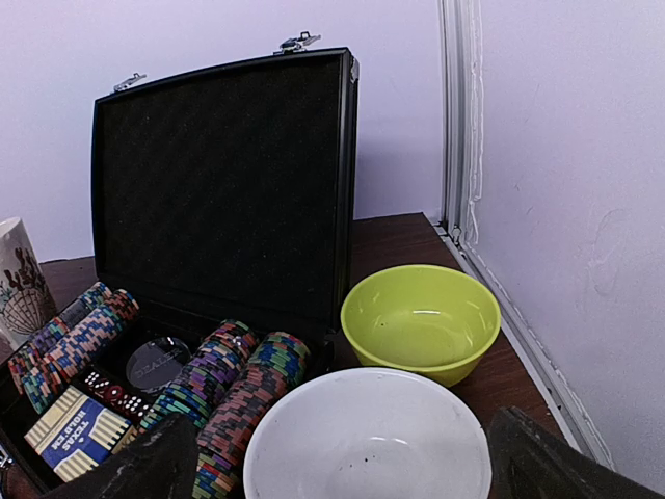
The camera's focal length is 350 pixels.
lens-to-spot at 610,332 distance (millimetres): 204
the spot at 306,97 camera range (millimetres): 237
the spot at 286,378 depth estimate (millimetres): 212
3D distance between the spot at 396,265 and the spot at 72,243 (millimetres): 514
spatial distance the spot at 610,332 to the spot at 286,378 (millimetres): 238
